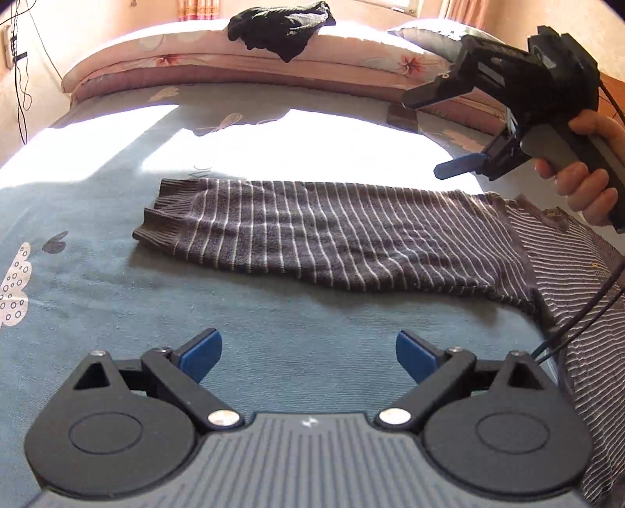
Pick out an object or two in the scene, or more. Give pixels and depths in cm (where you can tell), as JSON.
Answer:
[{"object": "blue printed bedspread", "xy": [116, 305], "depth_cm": 21.9}, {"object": "cable", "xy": [586, 308]}, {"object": "pink floral quilt roll", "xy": [195, 51], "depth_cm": 57.0}, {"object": "black garment", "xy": [281, 27], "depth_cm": 50.1}]

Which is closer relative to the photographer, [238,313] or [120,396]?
[120,396]

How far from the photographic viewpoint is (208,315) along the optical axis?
0.232m

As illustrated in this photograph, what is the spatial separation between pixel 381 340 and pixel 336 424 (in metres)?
0.198

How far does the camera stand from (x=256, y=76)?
0.650 m

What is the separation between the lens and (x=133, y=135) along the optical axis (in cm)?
41.6

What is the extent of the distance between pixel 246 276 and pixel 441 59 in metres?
0.863

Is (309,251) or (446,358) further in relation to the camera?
(309,251)

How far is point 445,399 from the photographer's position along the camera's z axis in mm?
65

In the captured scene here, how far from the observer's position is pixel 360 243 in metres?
0.305

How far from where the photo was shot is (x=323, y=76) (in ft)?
2.198

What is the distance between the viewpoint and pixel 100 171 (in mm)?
338

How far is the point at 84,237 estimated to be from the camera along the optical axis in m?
0.258

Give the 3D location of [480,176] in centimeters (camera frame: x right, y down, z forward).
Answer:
(35.0, -17.9, 50.5)

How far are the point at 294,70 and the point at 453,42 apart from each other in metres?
0.474

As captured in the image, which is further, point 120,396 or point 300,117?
point 300,117

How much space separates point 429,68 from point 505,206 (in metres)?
0.515

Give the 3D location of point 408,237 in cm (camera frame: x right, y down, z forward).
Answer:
(11.7, -3.0, 32.8)
